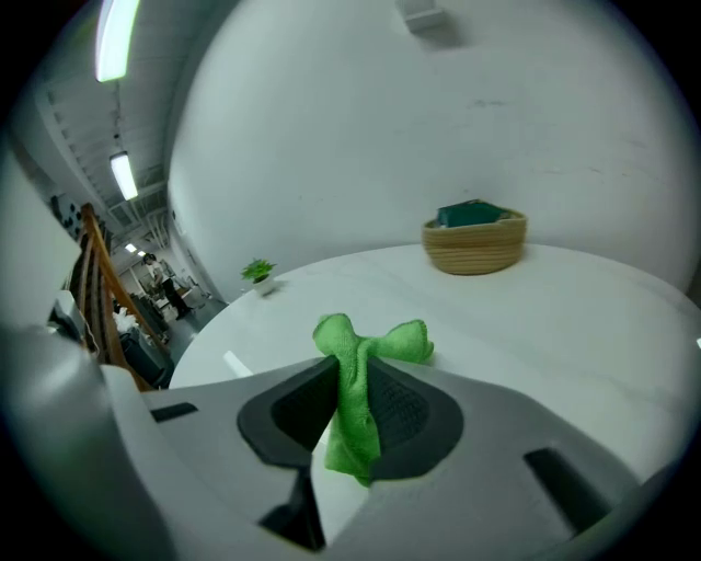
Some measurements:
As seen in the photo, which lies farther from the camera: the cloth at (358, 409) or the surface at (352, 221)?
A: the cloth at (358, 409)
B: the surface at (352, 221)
B

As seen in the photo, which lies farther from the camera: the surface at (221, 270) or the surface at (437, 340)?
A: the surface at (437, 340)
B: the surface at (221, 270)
B

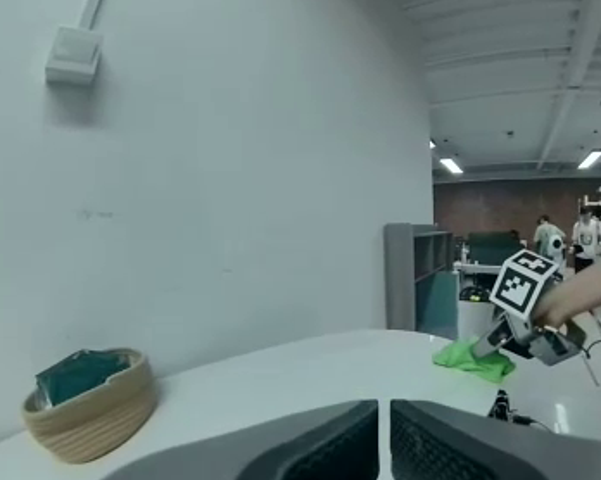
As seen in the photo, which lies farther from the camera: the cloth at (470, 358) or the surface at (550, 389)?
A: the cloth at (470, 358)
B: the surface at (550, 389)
B

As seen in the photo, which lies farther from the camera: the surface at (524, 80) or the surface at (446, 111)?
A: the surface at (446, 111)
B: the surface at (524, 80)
A

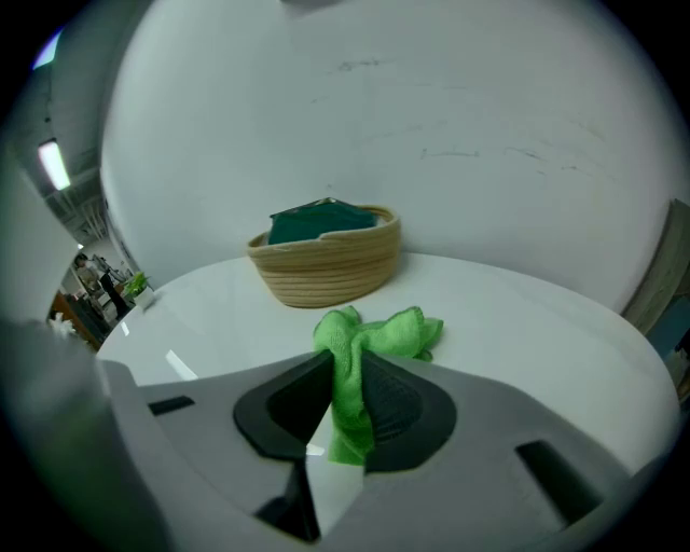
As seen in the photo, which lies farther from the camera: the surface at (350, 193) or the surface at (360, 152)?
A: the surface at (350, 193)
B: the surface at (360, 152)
A

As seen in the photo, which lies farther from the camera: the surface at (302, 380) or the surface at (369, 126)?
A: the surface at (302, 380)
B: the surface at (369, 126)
B

